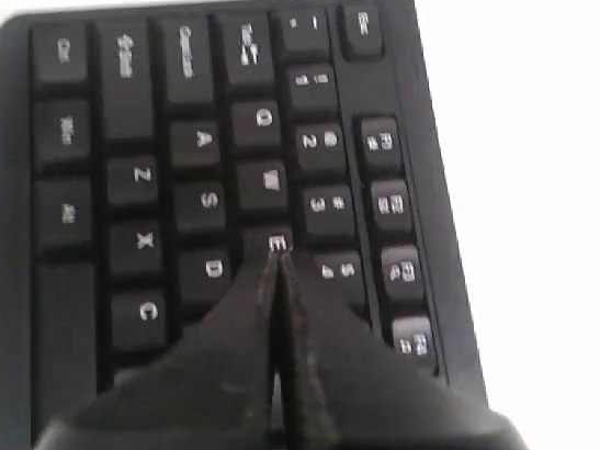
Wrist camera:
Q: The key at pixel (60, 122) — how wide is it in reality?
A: 1.6 cm
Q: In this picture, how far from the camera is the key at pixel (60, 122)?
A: 16.0 cm
